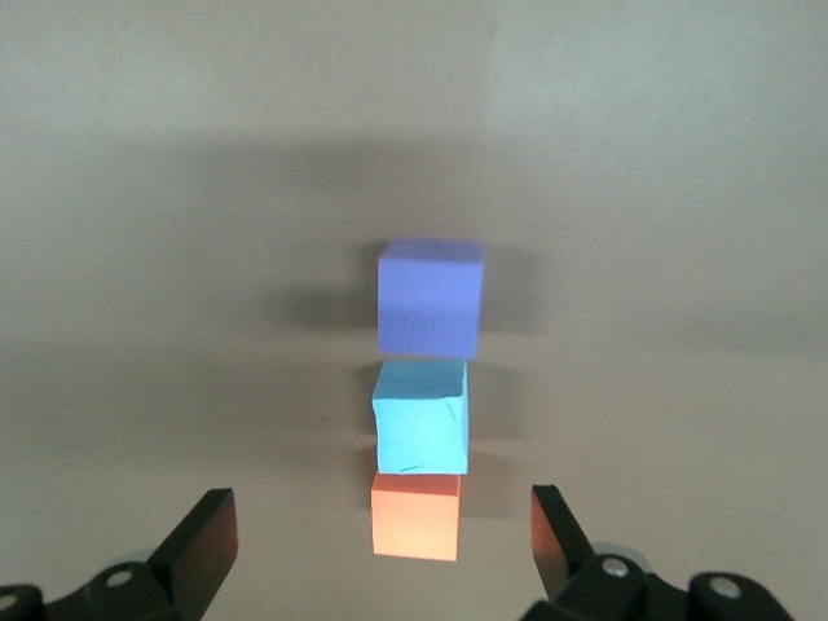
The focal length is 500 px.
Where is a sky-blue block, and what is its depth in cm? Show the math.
Pixel: (421, 395)
Edge pixels: (375, 417), (467, 417)
Apparent size = 467 - 375 = 92 px
Physical size ≈ 6.1 cm
Distance = focal length · physical size / apparent size = 500 · 6.1 / 92 = 33.2 cm
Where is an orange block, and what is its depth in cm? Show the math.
Pixel: (415, 507)
Edge pixels: (372, 516), (458, 518)
Apparent size = √((458 - 372)² + (518 - 516)²) = 86 px
Physical size ≈ 6.2 cm
Distance = focal length · physical size / apparent size = 500 · 6.2 / 86 = 36.0 cm
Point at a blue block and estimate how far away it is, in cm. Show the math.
Pixel: (430, 296)
Edge pixels: (378, 294), (480, 301)
Apparent size = √((480 - 378)² + (301 - 294)²) = 102 px
Physical size ≈ 6.2 cm
Distance = focal length · physical size / apparent size = 500 · 6.2 / 102 = 30.4 cm
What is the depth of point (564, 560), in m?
0.114
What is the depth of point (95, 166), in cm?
35.8
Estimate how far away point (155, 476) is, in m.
0.460
